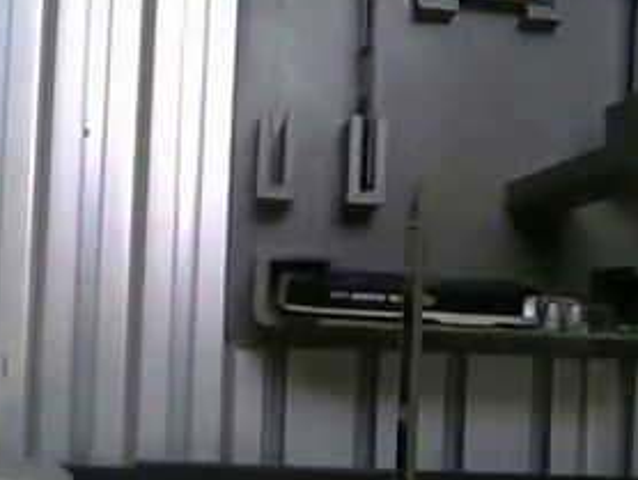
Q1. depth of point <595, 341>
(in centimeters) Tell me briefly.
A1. Point <595, 341> lies at roughly 39.1 centimeters from the camera.

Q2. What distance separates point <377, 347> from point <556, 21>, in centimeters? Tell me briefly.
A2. Measured in 3D, the distance from point <377, 347> to point <556, 21> is 15.8 centimeters.

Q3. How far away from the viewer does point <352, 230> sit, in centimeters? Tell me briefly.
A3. Measured from the camera, point <352, 230> is 37.8 centimeters away.

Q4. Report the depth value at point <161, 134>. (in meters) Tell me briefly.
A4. Seen from the camera, point <161, 134> lies at a depth of 0.382 meters.

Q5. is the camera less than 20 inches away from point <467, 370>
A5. Yes

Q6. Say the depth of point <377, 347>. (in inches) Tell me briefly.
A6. The distance from the camera to point <377, 347> is 15.2 inches.

